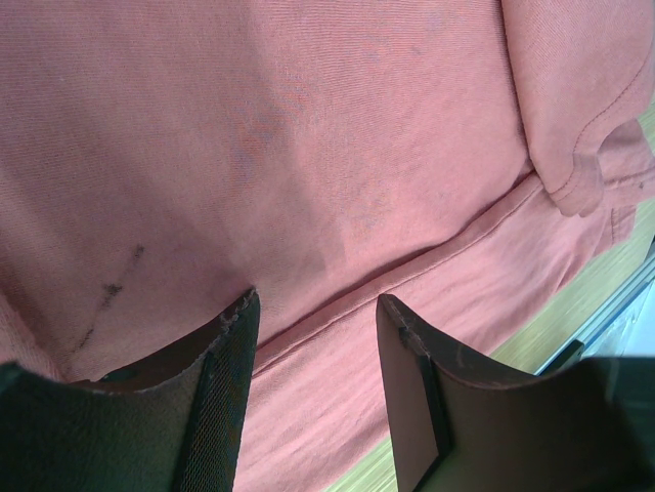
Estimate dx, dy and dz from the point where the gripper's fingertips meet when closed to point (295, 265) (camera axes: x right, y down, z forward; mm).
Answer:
(-9, -11, 5)

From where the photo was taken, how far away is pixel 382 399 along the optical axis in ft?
0.80

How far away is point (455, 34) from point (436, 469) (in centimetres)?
14.7

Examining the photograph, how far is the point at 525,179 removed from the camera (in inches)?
9.09

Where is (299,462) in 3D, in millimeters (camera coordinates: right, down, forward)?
(-16, 118, 221)

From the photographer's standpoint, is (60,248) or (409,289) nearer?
(60,248)

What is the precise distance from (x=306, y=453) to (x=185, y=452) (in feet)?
0.56

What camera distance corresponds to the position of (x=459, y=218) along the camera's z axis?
0.680 feet

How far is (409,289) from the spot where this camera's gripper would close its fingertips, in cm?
5.7

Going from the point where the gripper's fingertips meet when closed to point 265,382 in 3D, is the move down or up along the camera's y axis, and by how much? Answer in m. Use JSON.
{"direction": "down", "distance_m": 0.036}

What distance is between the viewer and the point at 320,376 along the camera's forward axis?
0.19m

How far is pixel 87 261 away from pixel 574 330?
486 millimetres

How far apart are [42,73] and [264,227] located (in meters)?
0.07

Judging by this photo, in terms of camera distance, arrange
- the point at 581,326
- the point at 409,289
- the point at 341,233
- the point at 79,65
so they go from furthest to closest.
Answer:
1. the point at 581,326
2. the point at 409,289
3. the point at 341,233
4. the point at 79,65

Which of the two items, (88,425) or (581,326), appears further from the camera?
(581,326)

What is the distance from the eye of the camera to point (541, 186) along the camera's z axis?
9.47 inches

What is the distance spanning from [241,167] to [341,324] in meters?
0.09

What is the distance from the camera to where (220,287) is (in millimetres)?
138

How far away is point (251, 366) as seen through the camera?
13.1 cm

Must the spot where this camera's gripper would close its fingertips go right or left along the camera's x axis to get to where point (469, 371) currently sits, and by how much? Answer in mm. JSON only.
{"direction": "right", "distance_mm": 29}

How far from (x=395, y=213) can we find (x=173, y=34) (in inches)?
4.31

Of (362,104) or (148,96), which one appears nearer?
(148,96)

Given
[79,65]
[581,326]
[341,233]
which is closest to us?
[79,65]

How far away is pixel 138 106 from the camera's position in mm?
100

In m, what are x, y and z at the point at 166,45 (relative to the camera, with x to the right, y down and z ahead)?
(-0.040, -0.050, 0.098)

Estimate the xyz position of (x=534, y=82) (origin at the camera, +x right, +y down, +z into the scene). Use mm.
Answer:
(92, -74, 177)

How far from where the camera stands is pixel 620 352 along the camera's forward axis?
65.7cm
